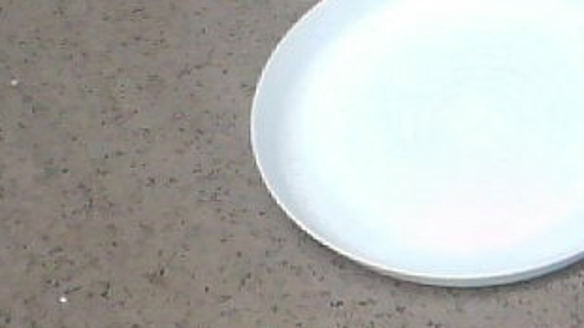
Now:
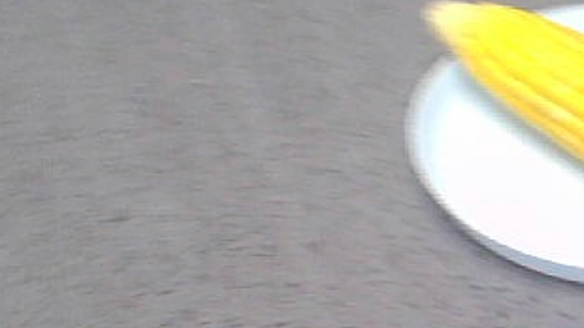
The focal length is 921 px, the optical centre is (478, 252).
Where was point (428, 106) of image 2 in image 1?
[262, 93]
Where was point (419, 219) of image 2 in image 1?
[267, 229]
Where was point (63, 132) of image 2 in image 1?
out of view
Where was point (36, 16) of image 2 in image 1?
out of view
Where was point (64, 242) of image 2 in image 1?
out of view
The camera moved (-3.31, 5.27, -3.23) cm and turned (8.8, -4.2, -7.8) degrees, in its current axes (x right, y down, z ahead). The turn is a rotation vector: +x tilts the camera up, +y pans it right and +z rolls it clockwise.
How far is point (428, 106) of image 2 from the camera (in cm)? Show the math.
Match in image 1: (262, 93)
Lens distortion: small
Without the rotation = (262, 93) rotated by (-8.8, 4.2, 7.8) degrees = (348, 214)
Shift in y = 214 − 106 = 108 px
Pixels from centre = 214 − 252 = -38 px
Depth = (focal length × move down − pixels from centre × move ahead) ÷ shift = (921 × 5.27 − (-38) × (-3.23)) ÷ 108 = (4853.67 − 122.74) ÷ 108 = 4730.93 ÷ 108 = 43.8 cm
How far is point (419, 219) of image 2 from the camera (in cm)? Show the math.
Match in image 1: (267, 229)
Lens distortion: small
Without the rotation = (267, 229) rotated by (-8.8, 4.2, 7.8) degrees = (331, 346)
Shift in y = 346 − 219 = 127 px
Pixels from centre = 346 − 252 = 94 px
Depth = (focal length × move down − pixels from centre × move ahead) ÷ shift = (921 × 5.27 − 94 × (-3.23)) ÷ 127 = (4853.67 − (-303.62)) ÷ 127 = 5157.29 ÷ 127 = 40.6 cm
